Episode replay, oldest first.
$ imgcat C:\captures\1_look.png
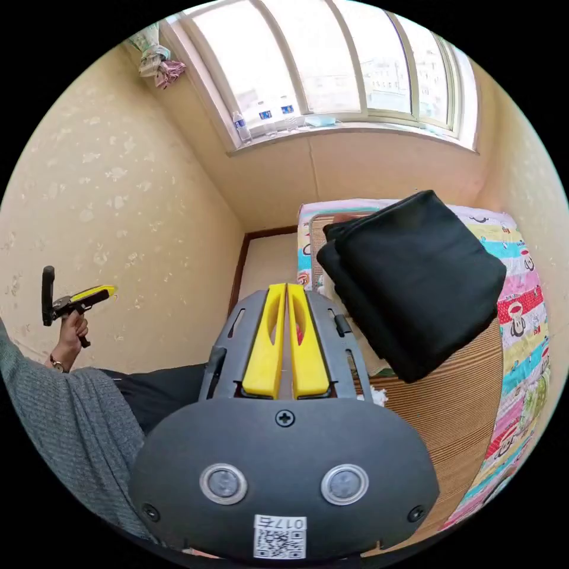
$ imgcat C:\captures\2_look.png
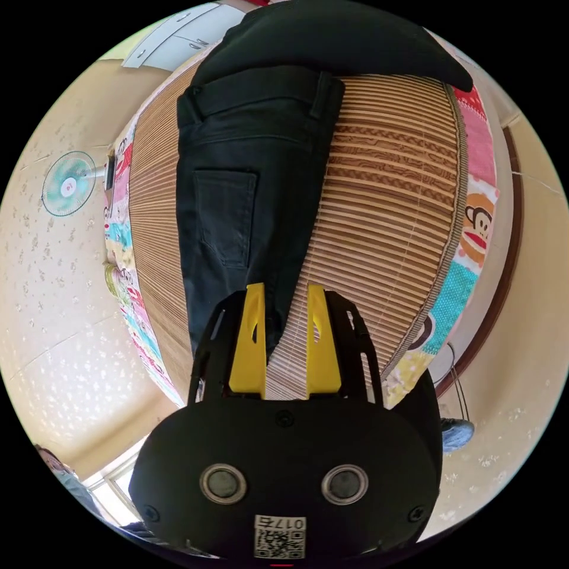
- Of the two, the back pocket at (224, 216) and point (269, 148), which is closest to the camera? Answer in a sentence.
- In this photo, of the back pocket at (224, 216) and point (269, 148), the one closer to the camera is point (269, 148).
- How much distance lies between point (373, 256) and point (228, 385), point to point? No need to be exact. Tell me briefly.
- Between point (373, 256) and point (228, 385), the distance is 0.14 meters.
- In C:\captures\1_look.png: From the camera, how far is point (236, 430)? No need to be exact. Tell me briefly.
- Point (236, 430) sits 0.04 meters from the camera.
